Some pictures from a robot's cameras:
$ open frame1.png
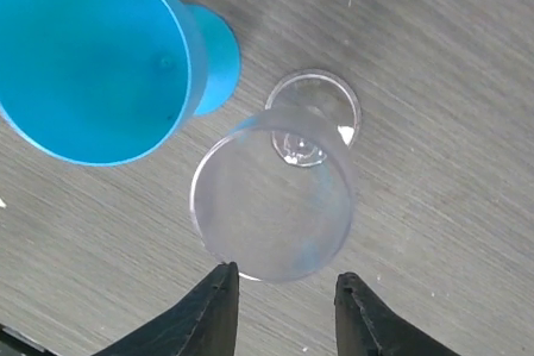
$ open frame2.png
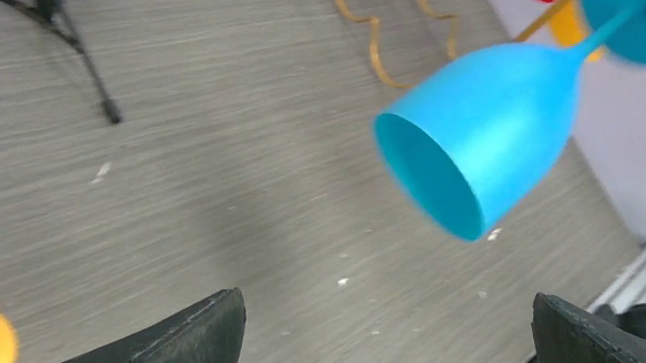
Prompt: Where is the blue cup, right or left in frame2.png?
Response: right

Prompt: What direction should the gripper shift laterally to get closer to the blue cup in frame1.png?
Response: left

